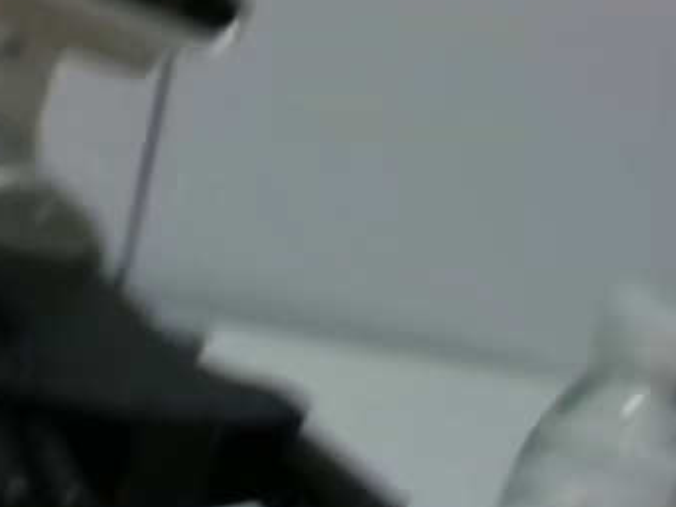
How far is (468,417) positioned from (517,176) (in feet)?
0.565

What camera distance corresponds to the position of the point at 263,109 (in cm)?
77.6

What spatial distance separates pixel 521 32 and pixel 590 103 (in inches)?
2.68

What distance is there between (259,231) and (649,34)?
0.949 ft

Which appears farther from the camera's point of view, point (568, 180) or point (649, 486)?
point (568, 180)

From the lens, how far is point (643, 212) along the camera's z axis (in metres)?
0.813

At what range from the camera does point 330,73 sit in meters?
0.771

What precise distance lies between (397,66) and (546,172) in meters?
0.126

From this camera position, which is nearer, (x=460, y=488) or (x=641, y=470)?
(x=641, y=470)

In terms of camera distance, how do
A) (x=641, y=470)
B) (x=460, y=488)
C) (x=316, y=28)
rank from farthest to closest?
(x=316, y=28), (x=460, y=488), (x=641, y=470)

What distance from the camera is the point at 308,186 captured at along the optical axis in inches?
31.22

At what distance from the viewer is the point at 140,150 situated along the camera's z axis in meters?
0.779

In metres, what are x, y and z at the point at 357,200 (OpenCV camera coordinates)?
(0.013, -0.036, 0.798)

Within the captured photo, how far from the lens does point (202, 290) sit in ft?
2.661

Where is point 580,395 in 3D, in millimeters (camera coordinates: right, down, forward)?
(78, 46, 379)

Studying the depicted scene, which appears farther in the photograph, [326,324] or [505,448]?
[326,324]

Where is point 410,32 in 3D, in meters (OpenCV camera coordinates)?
(0.047, -0.142, 0.765)

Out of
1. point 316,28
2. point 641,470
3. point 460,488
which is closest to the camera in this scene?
point 641,470

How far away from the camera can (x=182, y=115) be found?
775 millimetres

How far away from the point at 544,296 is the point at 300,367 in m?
0.191

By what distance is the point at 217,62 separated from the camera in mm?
767

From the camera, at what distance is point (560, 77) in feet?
2.560

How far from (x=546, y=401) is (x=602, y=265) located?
10.6cm
